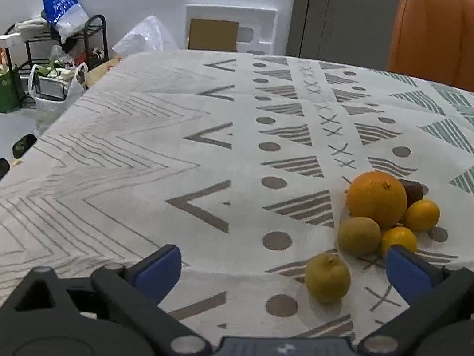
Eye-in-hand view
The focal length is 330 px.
Operator: If detections are sorted by top-left-origin y in descending order, which comes first, the small brownish-yellow fruit at pixel [327, 277] or the large orange at pixel [376, 195]?
Robot: the small brownish-yellow fruit
Operator: If something were placed exactly halfway between the small brownish-yellow fruit at pixel [327, 277] and the round yellow-brown fruit at pixel [422, 215], would it appear to the left of the small brownish-yellow fruit at pixel [327, 277]?
Robot: no
Operator: If you counted objects on each side of the photo's vertical midline, which side's count, right or left, would include the small brownish-yellow fruit at pixel [327, 277]?
Robot: right
Operator: In image coordinates where y increases downward, which object has the smaller y value: the small brownish-yellow fruit at pixel [327, 277] or the round yellow-brown fruit at pixel [422, 215]?
Robot: the round yellow-brown fruit
